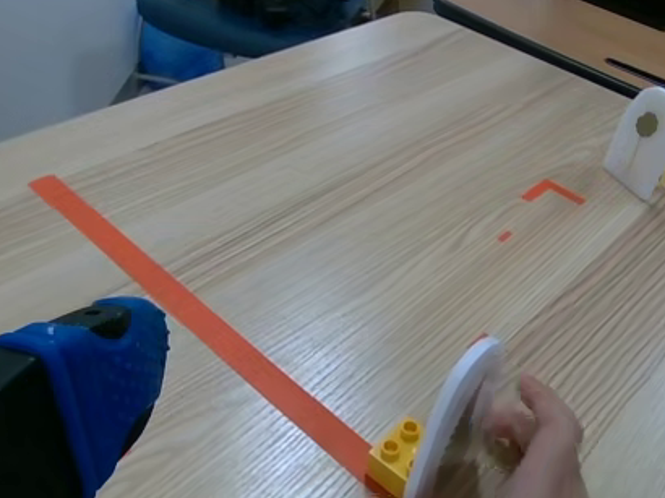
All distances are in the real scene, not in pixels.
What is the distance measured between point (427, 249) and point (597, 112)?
31.6cm

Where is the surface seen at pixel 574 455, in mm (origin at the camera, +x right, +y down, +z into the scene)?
(102, 87, 256)

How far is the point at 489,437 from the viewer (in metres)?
0.34

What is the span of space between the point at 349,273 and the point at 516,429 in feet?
0.58

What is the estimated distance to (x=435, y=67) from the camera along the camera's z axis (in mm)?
697

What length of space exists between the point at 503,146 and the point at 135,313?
52.4cm

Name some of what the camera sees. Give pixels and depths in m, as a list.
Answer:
- small yellow brick (398, 459): 0.305 m

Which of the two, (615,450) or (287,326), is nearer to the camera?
(615,450)

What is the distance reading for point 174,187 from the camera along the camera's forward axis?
19.36 inches

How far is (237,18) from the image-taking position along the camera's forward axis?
154.5 centimetres

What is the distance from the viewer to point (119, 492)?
0.991ft

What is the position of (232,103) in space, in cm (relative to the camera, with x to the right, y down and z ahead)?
(-8.9, -13.2, 59.7)

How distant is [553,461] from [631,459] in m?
0.12

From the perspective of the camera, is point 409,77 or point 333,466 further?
point 409,77

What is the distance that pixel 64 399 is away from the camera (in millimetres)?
88

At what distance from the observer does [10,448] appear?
7.8 centimetres

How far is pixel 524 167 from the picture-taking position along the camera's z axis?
55.9 centimetres

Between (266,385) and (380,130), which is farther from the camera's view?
(380,130)
